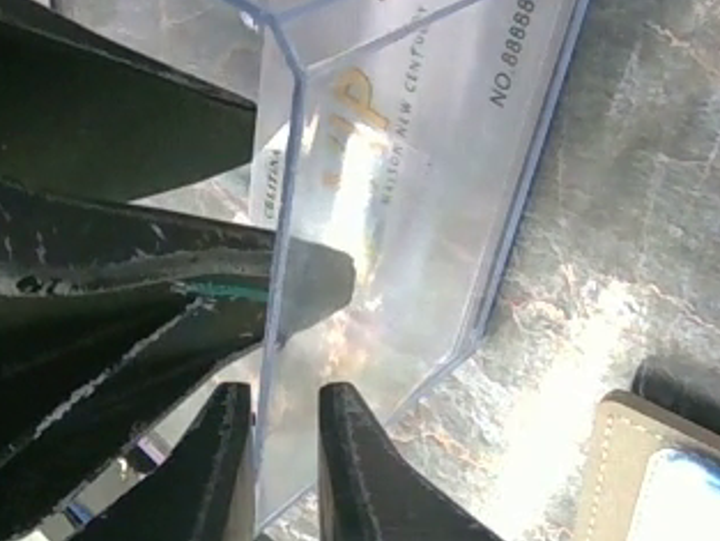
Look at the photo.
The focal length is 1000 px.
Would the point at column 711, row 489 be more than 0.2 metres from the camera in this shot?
no
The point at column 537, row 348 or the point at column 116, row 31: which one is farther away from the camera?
the point at column 116, row 31
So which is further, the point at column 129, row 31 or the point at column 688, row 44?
the point at column 129, row 31
